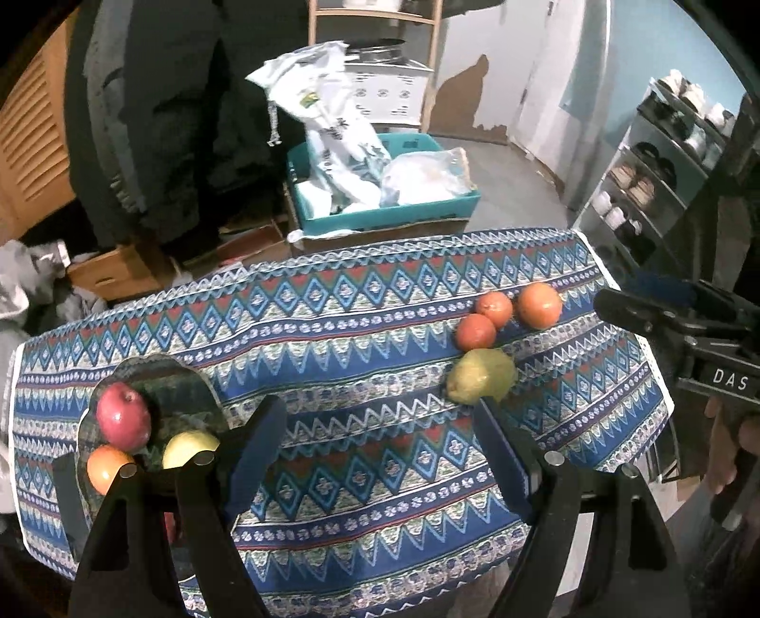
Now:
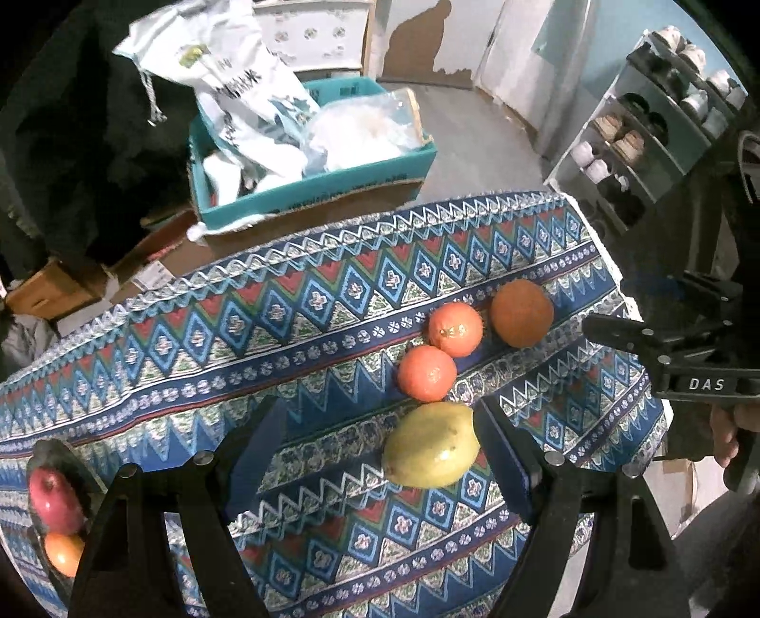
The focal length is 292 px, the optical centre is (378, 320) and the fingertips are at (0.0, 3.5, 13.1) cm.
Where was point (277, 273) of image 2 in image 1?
[376, 262]
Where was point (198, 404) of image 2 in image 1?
[312, 338]
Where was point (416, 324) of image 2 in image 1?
[467, 307]
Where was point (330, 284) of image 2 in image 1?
[411, 274]
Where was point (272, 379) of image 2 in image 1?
[369, 329]
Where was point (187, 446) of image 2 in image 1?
[297, 366]
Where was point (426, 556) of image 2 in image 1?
[473, 477]
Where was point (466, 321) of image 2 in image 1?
[504, 301]
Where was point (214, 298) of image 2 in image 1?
[330, 271]
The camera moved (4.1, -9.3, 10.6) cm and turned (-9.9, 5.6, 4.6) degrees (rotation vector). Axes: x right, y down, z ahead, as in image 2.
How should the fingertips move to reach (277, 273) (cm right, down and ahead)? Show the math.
Same point in image 1: (376, 262)
Lens distortion: small
Corrected for the turn = (376, 262) rotated by (9.9, -5.6, -4.6) degrees = (339, 208)
Parallax in y = 208 - 273 = -65 px
Pixels from centre = 208 - 320 = -112 px
Depth = (focal length · move down - pixels from centre · move ahead) / parallax = (292 · (-9.3) - (-112) · 10.6) / (-65) = (-2715.6 - (-1187.2)) / (-65) = -1528.4 / (-65) = 23.5 cm
Right of the camera ≈ -8.5 cm
Down from the camera ≈ -4.0 cm
Offset = (right, down, depth) - fingertips = (-8.5, -4.0, 23.5) - (0.0, 3.5, 13.1) = (-8.5, -7.5, 10.4) cm
Would closing now pinch that exact spot? no
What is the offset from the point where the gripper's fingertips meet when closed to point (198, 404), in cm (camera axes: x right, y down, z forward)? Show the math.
Same point in image 1: (312, 338)
Lens distortion: too large to triangulate
Estimated depth ≈ 19.4 cm
Right of the camera ≈ -14.3 cm
Down from the camera ≈ 6.7 cm
Offset = (right, down, depth) - fingertips = (-14.3, 6.7, 19.4) - (0.0, 3.5, 13.1) = (-14.3, 3.2, 6.3) cm
Would closing now pinch that exact spot? no
